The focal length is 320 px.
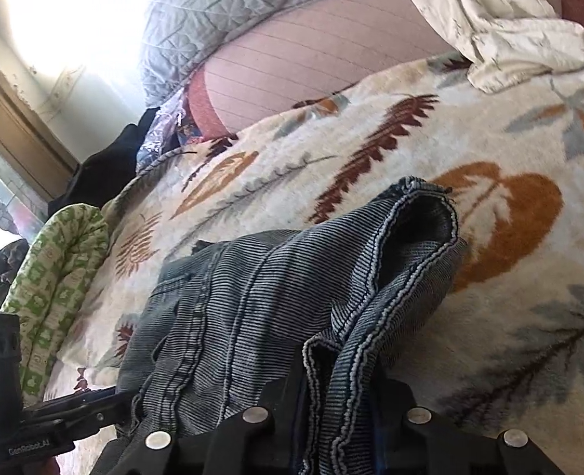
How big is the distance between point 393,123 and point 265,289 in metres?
0.27

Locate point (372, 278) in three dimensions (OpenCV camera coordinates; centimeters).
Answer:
(2.7, 1.4, 10.6)

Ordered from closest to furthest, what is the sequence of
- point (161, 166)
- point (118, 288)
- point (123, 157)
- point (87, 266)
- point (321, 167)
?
1. point (321, 167)
2. point (118, 288)
3. point (87, 266)
4. point (161, 166)
5. point (123, 157)

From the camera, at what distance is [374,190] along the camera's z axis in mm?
266

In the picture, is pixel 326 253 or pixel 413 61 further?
pixel 413 61

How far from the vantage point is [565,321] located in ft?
0.37

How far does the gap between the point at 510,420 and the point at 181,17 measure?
713mm

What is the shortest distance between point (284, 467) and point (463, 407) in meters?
0.11

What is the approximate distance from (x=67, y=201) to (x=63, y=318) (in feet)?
1.04

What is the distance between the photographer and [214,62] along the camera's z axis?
0.56 metres

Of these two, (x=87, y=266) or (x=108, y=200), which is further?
(x=108, y=200)

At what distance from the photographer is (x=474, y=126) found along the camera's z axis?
25.0 cm

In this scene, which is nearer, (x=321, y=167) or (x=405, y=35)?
(x=321, y=167)

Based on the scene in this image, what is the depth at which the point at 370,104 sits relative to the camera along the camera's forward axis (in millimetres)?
390

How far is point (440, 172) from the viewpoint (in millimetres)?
235

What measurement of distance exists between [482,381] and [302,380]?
0.10m

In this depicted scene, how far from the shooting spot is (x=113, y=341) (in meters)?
0.36

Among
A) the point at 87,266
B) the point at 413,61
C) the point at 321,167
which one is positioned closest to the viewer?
the point at 321,167

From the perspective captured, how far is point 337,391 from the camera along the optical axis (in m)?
0.09

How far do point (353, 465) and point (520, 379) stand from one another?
98 mm

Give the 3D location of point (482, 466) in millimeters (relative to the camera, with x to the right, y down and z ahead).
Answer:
(43, 53, 50)

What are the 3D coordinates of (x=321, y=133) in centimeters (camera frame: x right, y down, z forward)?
(3.6, -13.6, 40.1)

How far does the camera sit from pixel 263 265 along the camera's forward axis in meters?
0.14
